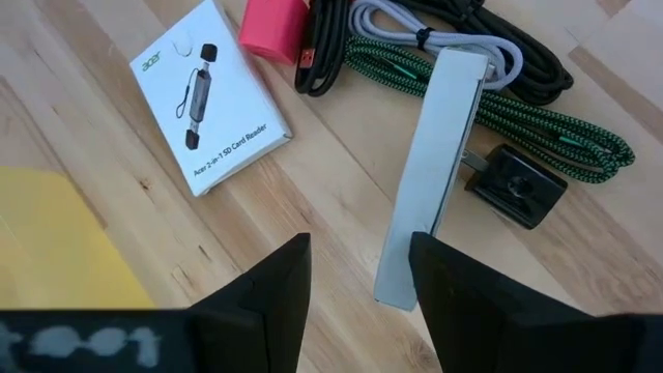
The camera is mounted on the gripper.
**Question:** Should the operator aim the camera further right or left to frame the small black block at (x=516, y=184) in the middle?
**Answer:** right

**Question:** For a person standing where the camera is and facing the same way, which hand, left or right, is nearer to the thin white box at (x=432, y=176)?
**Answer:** right

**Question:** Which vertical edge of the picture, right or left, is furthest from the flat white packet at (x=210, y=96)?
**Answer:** right

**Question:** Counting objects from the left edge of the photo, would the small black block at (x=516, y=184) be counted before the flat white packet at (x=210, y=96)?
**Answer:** no

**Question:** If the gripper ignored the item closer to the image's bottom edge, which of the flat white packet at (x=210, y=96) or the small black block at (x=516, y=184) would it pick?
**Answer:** the flat white packet

